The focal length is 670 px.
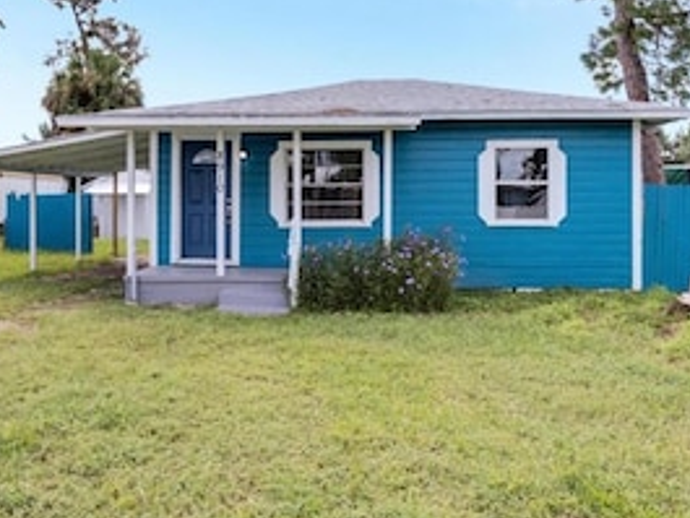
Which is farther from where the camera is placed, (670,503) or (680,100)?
(680,100)

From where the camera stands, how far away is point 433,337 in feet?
21.3

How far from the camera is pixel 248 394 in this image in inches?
181

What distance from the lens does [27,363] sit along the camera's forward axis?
5.45 meters

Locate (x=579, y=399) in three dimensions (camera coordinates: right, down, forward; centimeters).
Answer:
(157, 94, 451)

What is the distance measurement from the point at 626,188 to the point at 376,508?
7.55 m

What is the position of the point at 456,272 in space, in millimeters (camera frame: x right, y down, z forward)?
(1397, 155, 8358)

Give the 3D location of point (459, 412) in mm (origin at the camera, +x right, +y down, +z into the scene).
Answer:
(723, 962, 4242)

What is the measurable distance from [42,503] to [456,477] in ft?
6.20

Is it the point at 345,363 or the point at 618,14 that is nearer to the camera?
the point at 345,363

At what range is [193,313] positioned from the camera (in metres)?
7.82

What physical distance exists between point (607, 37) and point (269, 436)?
1480 centimetres

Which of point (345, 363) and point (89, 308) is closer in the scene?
point (345, 363)

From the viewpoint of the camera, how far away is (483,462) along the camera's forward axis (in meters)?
3.43

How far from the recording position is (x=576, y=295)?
8.83 meters

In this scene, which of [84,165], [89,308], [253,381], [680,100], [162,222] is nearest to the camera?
[253,381]

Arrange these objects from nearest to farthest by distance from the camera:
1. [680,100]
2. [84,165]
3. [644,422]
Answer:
[644,422] < [84,165] < [680,100]

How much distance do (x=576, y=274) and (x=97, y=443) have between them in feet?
23.9

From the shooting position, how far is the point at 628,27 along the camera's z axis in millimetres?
13223

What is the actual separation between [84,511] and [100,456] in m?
0.59

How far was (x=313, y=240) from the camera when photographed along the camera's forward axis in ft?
31.1

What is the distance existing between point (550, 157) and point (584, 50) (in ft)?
30.4

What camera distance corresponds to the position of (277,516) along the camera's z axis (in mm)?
2834
